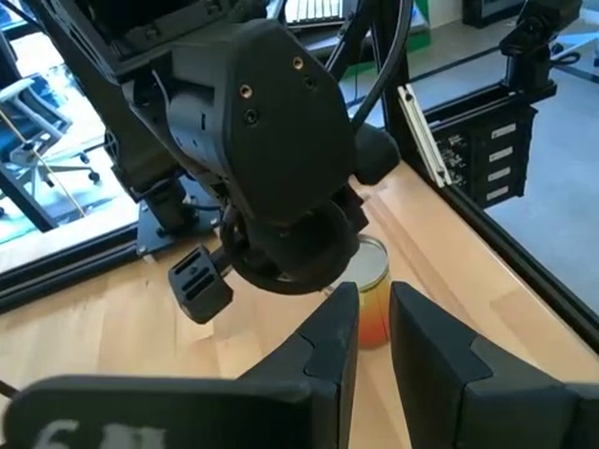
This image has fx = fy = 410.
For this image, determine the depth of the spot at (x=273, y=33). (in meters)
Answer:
0.147
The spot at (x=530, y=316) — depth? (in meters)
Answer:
0.377
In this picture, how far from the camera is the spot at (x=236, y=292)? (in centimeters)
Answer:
51.4
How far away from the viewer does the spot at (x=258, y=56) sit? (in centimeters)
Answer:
14.7
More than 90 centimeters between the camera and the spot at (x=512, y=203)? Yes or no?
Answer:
yes
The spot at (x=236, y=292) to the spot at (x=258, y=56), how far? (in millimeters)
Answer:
400
